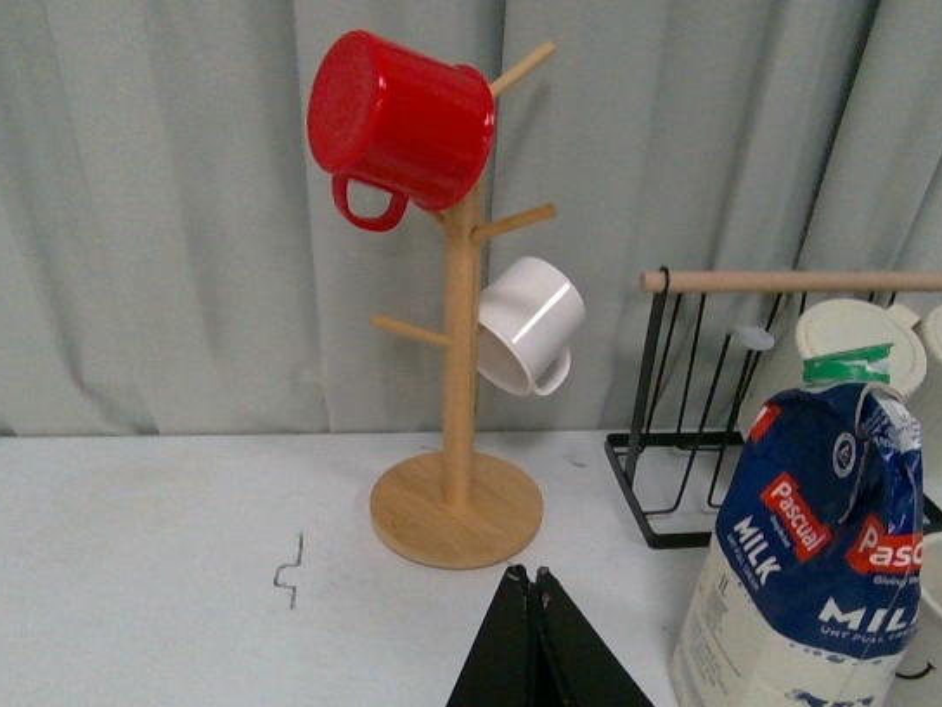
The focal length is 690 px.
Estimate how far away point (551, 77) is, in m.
0.42
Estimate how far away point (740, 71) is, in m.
0.44
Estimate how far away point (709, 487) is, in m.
0.54
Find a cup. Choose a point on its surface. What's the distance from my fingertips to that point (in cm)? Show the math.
Where the fingertips would meet: pixel (512, 572), depth ≈ 10.2 cm
Cup: pixel (400, 122), depth ≈ 31.2 cm
Ahead = object depth − fingertip depth = 31.2 − 10.2 = 21.0 cm
Right of the fingertips ≈ -3.2 cm
Down from the fingertips ≈ -15.9 cm
Distance = √(ahead² + right² + down²) = √(21.0² + (-3.2)² + (-15.9)²) = 26.5 cm
